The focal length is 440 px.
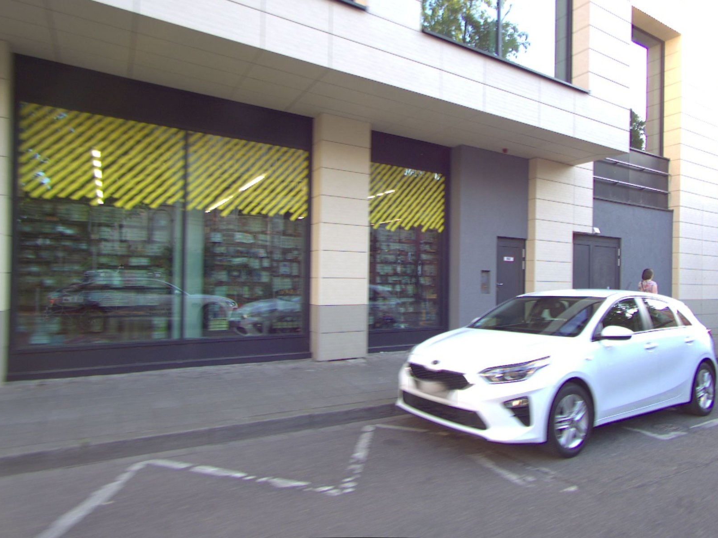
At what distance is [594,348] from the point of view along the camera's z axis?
409 centimetres

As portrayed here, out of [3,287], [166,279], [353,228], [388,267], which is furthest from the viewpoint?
[388,267]

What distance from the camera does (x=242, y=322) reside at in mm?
9846

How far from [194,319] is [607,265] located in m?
11.3

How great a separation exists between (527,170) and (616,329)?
616 cm

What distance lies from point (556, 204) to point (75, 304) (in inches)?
465

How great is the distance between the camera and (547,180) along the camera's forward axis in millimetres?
9626

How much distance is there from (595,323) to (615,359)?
17.0 inches

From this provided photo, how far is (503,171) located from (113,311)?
10193 millimetres

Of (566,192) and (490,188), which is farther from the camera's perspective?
(566,192)

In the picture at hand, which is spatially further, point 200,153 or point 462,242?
point 462,242

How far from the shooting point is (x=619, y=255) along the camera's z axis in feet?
37.1

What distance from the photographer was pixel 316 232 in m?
7.09

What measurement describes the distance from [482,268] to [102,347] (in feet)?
22.1

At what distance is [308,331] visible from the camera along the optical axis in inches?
289

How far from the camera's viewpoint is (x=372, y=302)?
11.1 meters

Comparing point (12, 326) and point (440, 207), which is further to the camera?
point (440, 207)

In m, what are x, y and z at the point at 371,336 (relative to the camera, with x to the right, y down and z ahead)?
(0.22, 1.16, 7.87)

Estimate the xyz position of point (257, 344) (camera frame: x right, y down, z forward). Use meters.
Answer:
(-1.58, 1.14, 6.96)

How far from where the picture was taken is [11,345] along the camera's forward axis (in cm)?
541

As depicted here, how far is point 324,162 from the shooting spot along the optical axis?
714 cm

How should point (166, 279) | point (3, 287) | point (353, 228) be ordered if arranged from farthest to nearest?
point (166, 279) → point (353, 228) → point (3, 287)

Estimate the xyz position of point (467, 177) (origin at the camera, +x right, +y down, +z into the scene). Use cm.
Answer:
(216, -176, 876)
